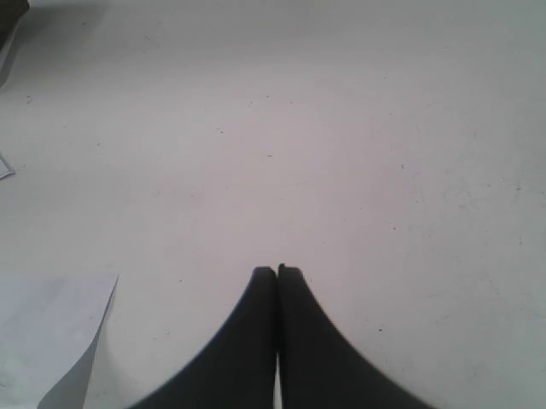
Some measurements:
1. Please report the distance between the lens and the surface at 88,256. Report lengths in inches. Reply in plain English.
The surface at 88,256 lies at roughly 11.5 inches from the camera.
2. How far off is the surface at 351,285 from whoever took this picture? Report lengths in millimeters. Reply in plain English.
Measured from the camera, the surface at 351,285 is 269 millimeters away.
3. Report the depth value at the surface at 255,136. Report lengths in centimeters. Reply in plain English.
The distance between the lens and the surface at 255,136 is 38.7 centimeters.
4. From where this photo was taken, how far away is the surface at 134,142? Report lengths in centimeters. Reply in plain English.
In camera coordinates, the surface at 134,142 has a depth of 38.4 centimeters.
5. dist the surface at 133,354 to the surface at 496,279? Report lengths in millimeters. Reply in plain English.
The 3D distance between the surface at 133,354 and the surface at 496,279 comes to 227 millimeters.
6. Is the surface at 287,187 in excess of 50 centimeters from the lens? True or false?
false
